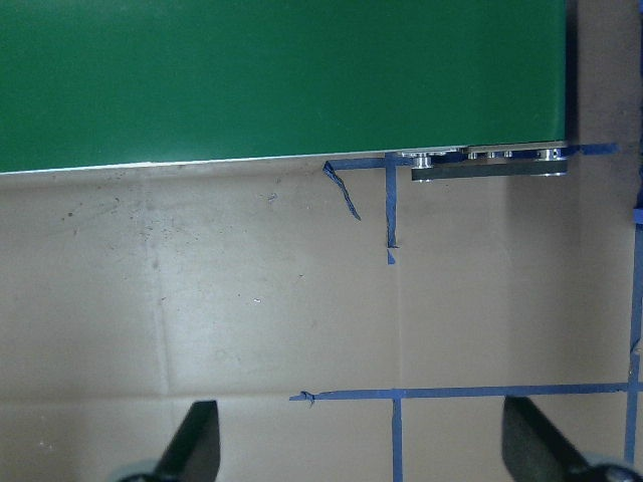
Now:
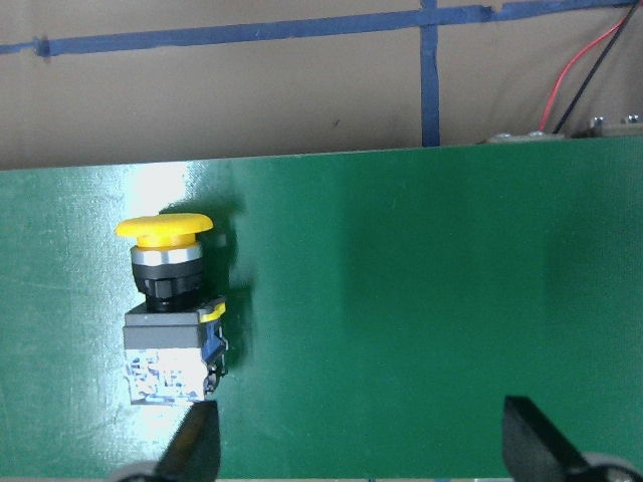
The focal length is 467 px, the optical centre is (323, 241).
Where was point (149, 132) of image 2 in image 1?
out of view
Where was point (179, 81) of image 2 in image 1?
out of view
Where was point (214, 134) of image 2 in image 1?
out of view
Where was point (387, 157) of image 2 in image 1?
out of view
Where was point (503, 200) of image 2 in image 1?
out of view
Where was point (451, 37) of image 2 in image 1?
out of view
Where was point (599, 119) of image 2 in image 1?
out of view
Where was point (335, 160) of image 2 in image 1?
out of view
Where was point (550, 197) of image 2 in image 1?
out of view
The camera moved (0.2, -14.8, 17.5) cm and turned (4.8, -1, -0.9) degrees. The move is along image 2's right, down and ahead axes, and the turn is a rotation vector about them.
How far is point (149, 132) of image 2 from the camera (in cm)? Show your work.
In image 1: out of view, so can't triangulate
Depth ≈ 29.0 cm
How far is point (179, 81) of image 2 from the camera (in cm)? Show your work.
In image 1: out of view, so can't triangulate
Depth ≈ 28.7 cm
